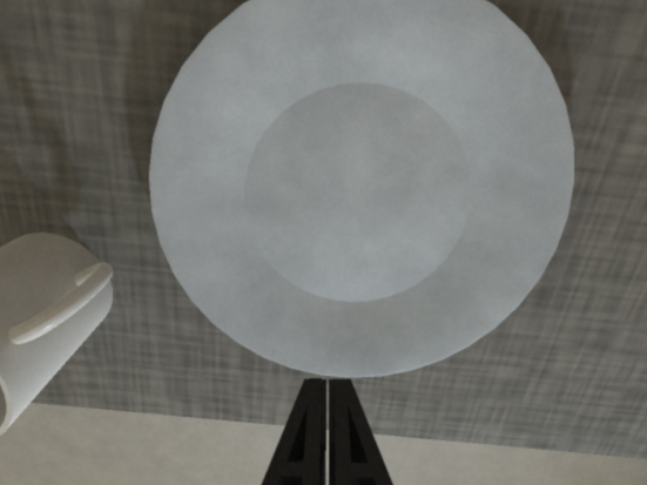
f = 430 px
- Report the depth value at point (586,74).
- 25.7 centimetres
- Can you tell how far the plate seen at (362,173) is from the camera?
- 27.7 centimetres
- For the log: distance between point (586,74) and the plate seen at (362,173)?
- 14.3 centimetres
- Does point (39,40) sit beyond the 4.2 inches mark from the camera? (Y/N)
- Y
